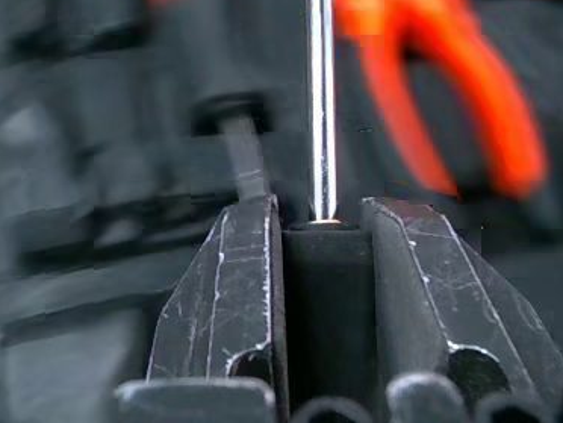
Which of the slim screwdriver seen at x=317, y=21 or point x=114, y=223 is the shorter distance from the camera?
The slim screwdriver seen at x=317, y=21 sits closer.

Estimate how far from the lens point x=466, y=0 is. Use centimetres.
I'd estimate 20 cm.

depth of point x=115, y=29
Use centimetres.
Looks like 19 cm.

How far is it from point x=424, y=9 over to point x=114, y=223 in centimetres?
roughly 12 cm

